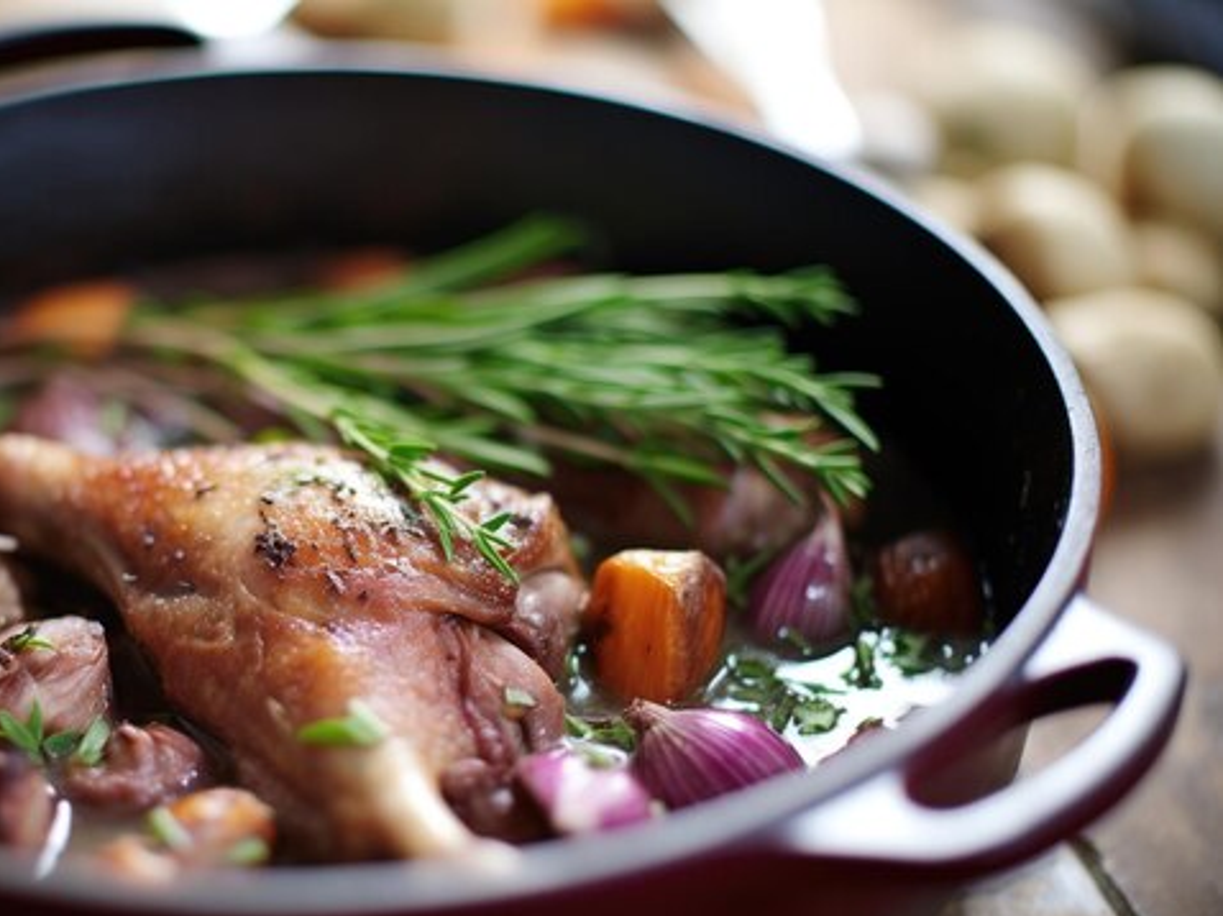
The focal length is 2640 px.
Question: Measure the red pearl onion at (704, 753) for me, longest side. Use mm.
Answer: About 33 millimeters.

Question: Measure the rosemary sprig at (541, 372) for me, longest side. Use mm.
Answer: About 178 millimeters.

Question: 70 millimeters wide hole, the potato at (1001, 95) pass or not
Yes or no?
Answer: Yes

Question: Report the point-to-point distance between the rosemary sprig at (541, 372) and the meat chunk at (285, 607). Use mm.
Answer: Close to 119 millimeters.

Question: Tell me the distance from the viewpoint to the red pearl onion at (704, 753). Use mm.
Answer: It's roughly 517 millimeters from the lens.

